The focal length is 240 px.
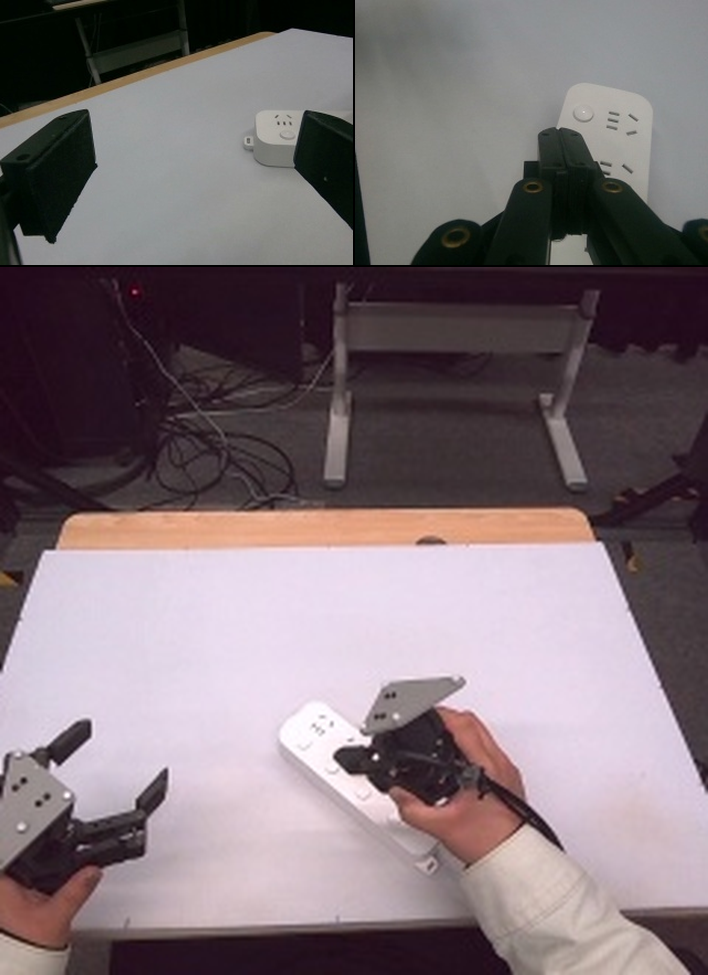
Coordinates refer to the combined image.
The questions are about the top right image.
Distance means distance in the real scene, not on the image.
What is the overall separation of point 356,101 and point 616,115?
235 mm

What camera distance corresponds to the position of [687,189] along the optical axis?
0.183 meters

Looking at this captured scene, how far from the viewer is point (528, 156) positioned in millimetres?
197

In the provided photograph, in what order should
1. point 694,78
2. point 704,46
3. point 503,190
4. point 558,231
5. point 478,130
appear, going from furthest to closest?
1. point 704,46
2. point 694,78
3. point 478,130
4. point 503,190
5. point 558,231

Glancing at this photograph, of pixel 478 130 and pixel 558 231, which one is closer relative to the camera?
pixel 558 231

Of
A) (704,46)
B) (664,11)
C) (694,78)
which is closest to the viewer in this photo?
(694,78)

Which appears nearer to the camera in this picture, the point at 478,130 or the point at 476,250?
the point at 476,250

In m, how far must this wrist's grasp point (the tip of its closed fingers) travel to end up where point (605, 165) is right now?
0.062

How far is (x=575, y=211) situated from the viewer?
73 mm

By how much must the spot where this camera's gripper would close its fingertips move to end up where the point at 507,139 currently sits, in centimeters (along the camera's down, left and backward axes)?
(-0.2, 2.9, -9.3)

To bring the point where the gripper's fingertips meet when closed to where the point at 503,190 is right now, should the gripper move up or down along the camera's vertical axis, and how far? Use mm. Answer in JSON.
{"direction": "down", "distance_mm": 36}

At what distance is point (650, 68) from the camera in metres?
0.245

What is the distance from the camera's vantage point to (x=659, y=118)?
215 mm

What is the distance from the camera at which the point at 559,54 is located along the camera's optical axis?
255mm

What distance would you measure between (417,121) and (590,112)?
0.150 metres

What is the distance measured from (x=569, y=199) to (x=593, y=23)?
0.263 metres

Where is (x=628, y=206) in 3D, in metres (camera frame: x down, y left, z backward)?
(0.019, -0.025, -0.061)

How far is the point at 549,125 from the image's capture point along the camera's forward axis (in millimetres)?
212

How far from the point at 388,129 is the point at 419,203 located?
7.7 centimetres

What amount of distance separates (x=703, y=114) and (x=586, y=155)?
19.7 centimetres

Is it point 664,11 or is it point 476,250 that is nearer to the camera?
point 476,250

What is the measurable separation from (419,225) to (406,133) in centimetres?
8.2

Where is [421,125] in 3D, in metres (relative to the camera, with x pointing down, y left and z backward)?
(-0.006, 0.097, -0.212)

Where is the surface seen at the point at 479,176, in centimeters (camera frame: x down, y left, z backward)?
(3.4, 4.0, -18.9)

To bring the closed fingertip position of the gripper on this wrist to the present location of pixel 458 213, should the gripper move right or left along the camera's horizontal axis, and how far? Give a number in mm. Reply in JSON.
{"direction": "left", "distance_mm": 63}

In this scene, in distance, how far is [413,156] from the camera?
0.197 m

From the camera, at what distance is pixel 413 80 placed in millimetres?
238
